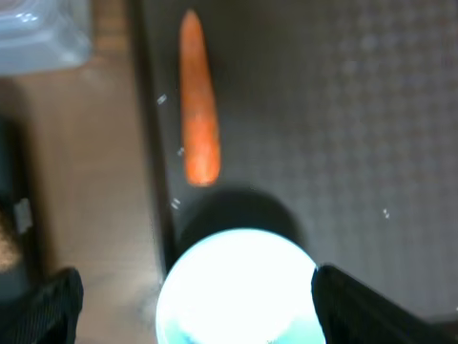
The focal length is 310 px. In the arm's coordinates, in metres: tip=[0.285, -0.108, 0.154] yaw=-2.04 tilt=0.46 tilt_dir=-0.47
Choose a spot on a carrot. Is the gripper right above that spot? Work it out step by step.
Carrot: at (198, 108)
Spot straight below the gripper: (196, 214)
Offset right in the image ≈ 0.001 m
Offset up in the image ≈ 0.082 m
Image right, in the arm's axes = (cos(yaw), sin(yaw)) = (cos(-2.04), sin(-2.04)) = (-0.452, -0.892)
Image up, in the arm's axes = (-sin(yaw), cos(yaw)) = (0.892, -0.452)
Move = offset right * image right + offset up * image up = 0.001 * (-0.452, -0.892) + 0.082 * (0.892, -0.452) = (0.073, -0.038) m
Target = tip + move = (0.285, -0.108) + (0.073, -0.038) = (0.358, -0.146) m
Distance to move = sqrt(0.073^2 + (-0.038)^2) = 0.082 m
Lined up (within 0.02 m)? 0.082 >= 0.02, so no
